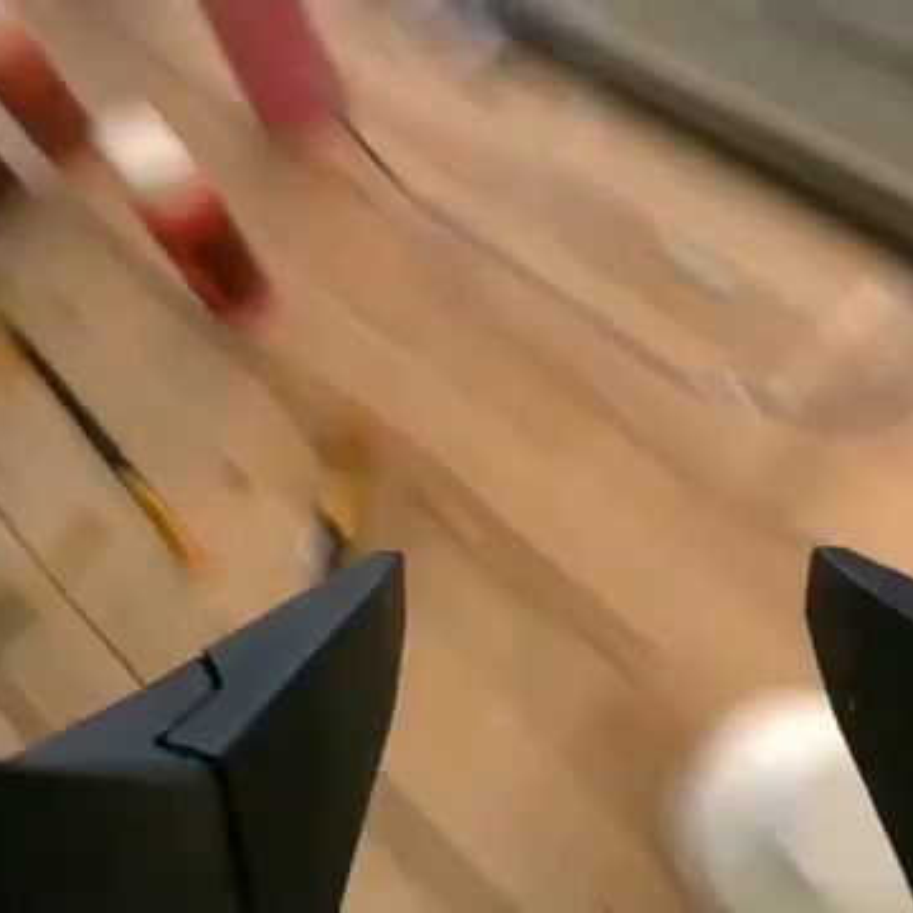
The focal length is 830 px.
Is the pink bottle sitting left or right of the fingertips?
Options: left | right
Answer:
left
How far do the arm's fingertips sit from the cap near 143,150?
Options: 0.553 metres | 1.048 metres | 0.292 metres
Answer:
0.292 metres
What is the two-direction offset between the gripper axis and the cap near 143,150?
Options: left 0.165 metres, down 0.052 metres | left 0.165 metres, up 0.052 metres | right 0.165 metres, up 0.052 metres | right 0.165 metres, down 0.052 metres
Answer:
left 0.165 metres, up 0.052 metres
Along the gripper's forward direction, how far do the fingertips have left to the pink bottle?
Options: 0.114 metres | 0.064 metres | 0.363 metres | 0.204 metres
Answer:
0.363 metres
